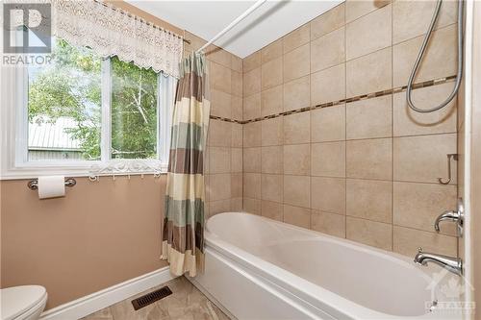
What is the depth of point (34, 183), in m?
1.206
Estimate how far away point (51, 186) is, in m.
1.217
